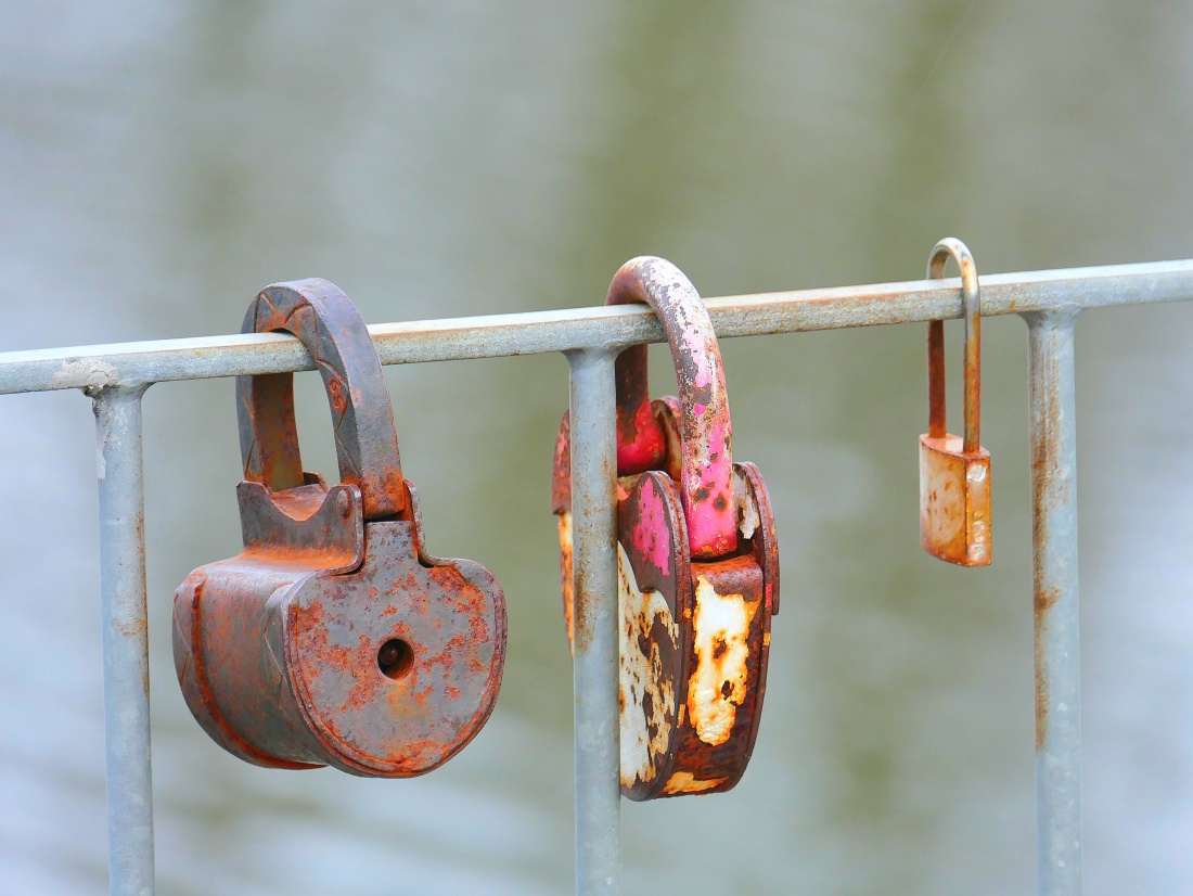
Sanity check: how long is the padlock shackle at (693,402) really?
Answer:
The real-world length of the padlock shackle at (693,402) comes to approximately 0.074 m.
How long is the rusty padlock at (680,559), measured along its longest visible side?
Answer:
The estimate for the length of the rusty padlock at (680,559) is 0.131 m.
